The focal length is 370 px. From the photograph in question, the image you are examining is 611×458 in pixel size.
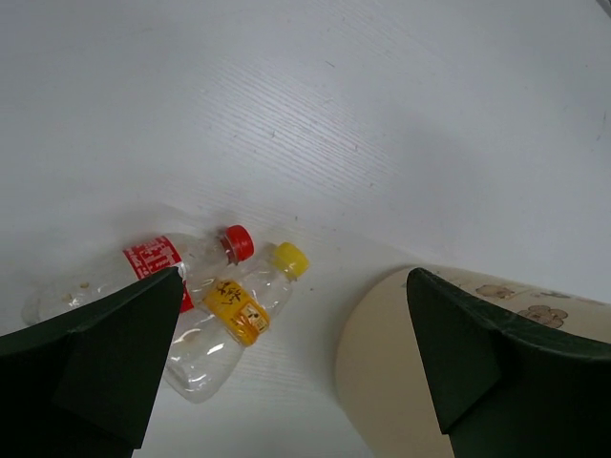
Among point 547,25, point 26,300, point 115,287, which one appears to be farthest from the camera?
point 547,25

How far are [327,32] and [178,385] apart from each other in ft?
1.10

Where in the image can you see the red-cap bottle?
[167,260]

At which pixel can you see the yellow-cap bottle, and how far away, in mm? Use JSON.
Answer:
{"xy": [241, 307], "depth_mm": 292}

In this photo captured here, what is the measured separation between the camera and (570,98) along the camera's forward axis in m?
0.51

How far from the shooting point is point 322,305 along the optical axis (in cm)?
38.0

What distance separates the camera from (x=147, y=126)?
11.39 inches

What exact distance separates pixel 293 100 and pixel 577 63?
0.43 metres

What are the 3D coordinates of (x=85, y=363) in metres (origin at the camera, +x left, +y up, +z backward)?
(0.052, -0.030, -0.086)

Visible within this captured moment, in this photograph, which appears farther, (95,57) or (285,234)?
(285,234)

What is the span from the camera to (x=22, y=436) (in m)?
0.07

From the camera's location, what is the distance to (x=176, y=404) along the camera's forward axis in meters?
0.33

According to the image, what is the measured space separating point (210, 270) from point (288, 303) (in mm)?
95

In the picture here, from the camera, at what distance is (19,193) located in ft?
0.86

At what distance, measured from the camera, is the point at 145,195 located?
295 millimetres

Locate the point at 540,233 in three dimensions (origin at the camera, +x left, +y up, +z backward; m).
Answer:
(-0.325, 0.002, -0.518)

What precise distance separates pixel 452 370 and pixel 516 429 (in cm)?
3.0

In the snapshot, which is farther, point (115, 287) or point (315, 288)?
point (315, 288)

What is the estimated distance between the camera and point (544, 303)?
259 millimetres
